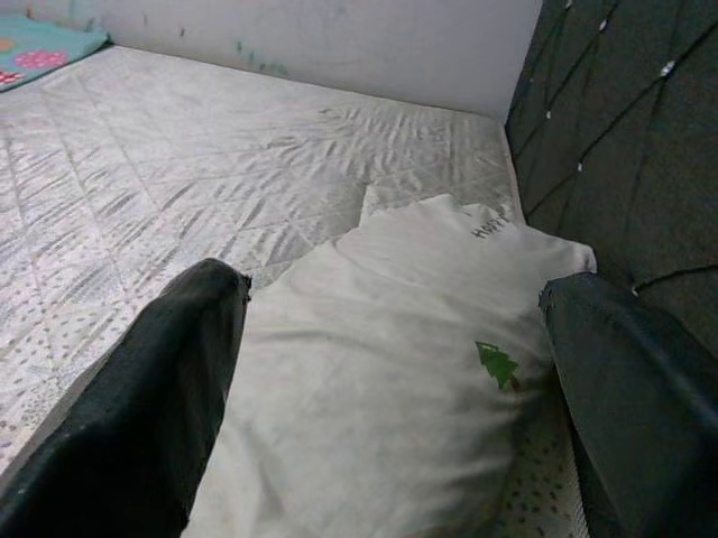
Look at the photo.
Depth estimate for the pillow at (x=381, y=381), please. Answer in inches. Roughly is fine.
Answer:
14 inches
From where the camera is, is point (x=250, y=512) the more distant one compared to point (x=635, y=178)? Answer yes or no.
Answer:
no
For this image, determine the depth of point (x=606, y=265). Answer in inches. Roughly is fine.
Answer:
21 inches
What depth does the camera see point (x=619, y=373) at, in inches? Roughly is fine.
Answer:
3 inches
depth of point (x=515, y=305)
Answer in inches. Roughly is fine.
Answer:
18 inches
